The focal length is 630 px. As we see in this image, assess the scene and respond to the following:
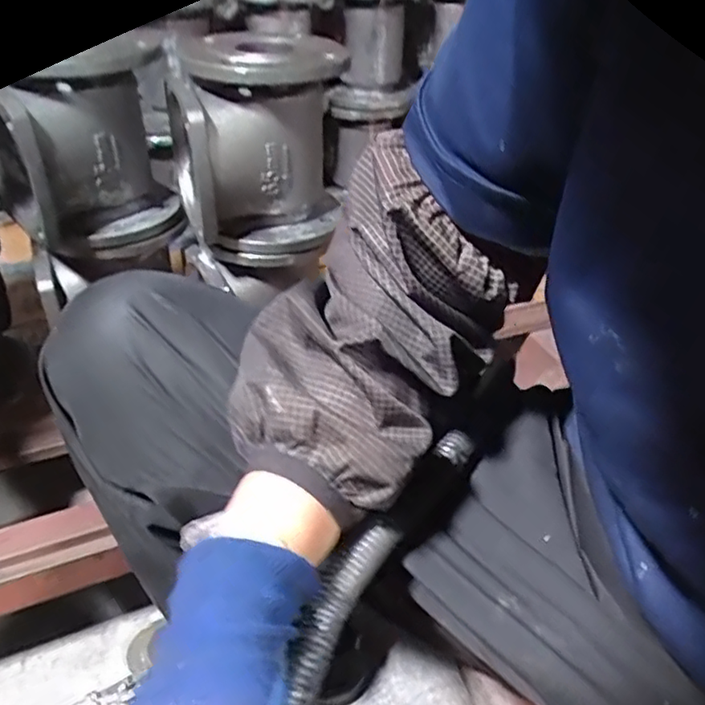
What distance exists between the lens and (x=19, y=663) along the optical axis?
65.5 cm

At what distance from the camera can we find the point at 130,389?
1.256ft

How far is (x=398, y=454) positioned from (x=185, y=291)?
7.54 inches

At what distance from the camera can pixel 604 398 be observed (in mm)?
230

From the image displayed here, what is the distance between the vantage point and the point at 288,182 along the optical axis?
693 mm

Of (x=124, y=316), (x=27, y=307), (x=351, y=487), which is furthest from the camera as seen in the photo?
(x=27, y=307)

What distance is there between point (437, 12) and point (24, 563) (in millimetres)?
1086

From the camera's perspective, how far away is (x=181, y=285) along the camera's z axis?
15.93 inches

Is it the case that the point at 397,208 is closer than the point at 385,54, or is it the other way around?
the point at 397,208

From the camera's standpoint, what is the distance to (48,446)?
752 mm

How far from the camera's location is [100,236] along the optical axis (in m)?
0.707

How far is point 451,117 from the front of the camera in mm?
267

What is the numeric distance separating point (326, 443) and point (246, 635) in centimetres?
8.5

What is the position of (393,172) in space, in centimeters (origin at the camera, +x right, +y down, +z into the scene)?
(2.0, -8.6, 30.2)

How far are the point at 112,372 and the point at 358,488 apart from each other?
178 millimetres

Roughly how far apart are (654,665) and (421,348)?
17.4cm

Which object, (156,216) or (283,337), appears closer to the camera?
(283,337)

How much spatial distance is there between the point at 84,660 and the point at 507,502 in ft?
1.776

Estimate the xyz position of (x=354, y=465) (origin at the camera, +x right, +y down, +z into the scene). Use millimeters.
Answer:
(1, 50, 279)

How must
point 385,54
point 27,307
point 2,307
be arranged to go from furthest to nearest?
point 385,54, point 27,307, point 2,307

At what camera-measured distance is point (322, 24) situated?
42.73 inches

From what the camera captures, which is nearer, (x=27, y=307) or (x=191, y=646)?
(x=191, y=646)

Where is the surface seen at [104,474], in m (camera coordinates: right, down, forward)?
(-0.152, 0.075, 0.387)
